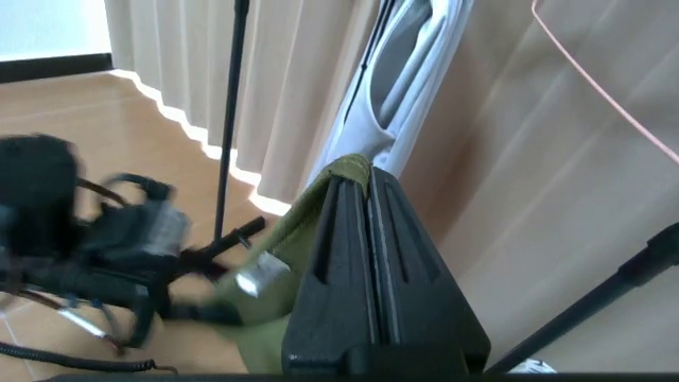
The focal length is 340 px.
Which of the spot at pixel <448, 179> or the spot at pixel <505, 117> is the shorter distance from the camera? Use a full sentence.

From the camera's viewpoint, the closer of the spot at pixel <448, 179> and the spot at pixel <505, 117> is the spot at pixel <505, 117>.

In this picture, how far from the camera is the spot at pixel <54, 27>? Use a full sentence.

The spot at pixel <54, 27> sits 54.2 in from the camera.

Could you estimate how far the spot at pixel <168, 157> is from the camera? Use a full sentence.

From the viewpoint of this photo, the spot at pixel <168, 157> is 47.9 in away.

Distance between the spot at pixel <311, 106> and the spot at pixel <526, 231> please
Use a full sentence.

Between the spot at pixel <311, 106> and the spot at pixel <526, 231>, the distance is 22.3 in.

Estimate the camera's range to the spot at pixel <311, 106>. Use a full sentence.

Along the camera's viewing axis, the spot at pixel <311, 106> is 34.0 in out.

